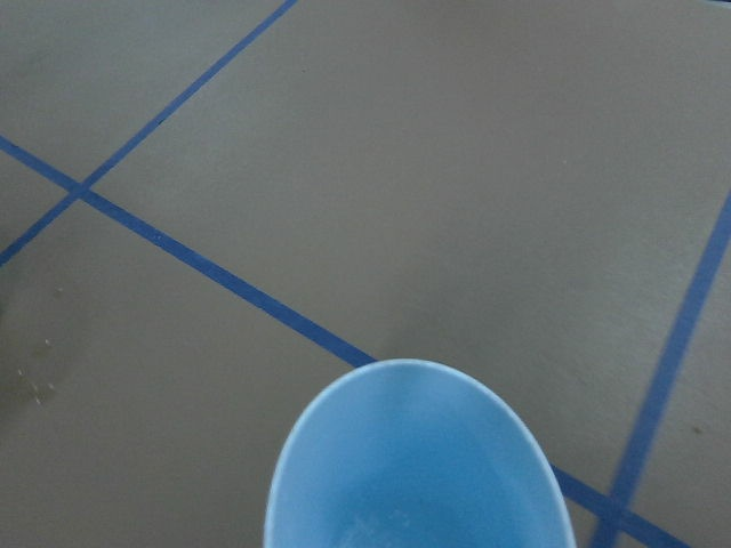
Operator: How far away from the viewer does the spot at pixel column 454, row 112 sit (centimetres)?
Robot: 37.7 centimetres or so.
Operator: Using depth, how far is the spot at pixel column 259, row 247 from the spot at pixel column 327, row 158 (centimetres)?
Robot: About 8.2 centimetres.
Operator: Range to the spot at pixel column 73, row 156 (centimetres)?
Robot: Somewhere near 39.0 centimetres.
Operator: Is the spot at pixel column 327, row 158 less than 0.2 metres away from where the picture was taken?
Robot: no
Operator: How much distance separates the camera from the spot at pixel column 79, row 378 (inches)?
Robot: That's 11.7 inches.
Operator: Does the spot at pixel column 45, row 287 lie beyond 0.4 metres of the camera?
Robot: no
